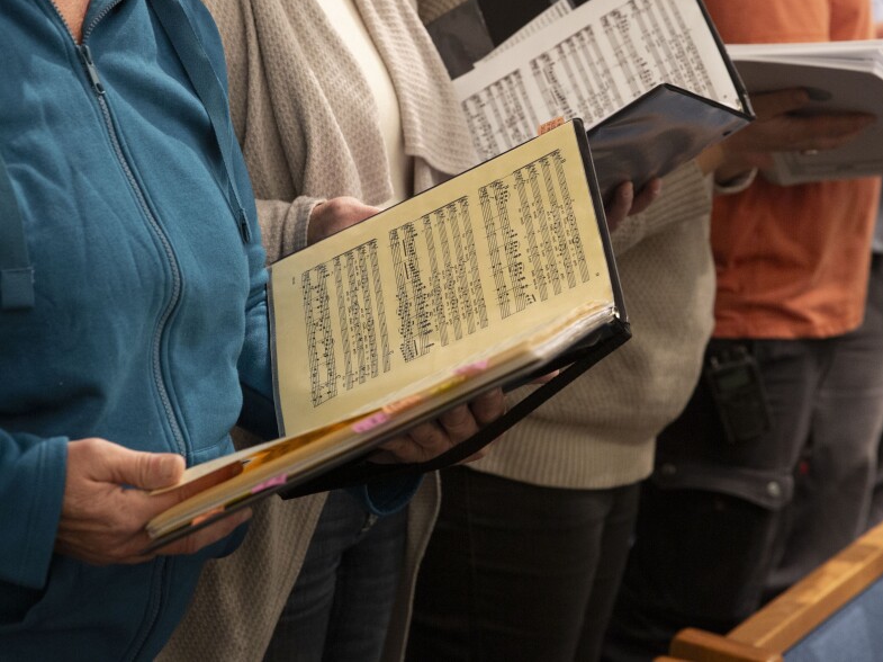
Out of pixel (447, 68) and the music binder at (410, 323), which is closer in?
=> The music binder at (410, 323)
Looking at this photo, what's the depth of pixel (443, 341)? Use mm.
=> Approx. 1131 mm
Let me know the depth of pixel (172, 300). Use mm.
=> Approx. 1123 mm
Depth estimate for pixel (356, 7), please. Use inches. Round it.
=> Approx. 59 in
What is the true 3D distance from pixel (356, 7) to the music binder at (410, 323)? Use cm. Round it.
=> Approx. 43 cm
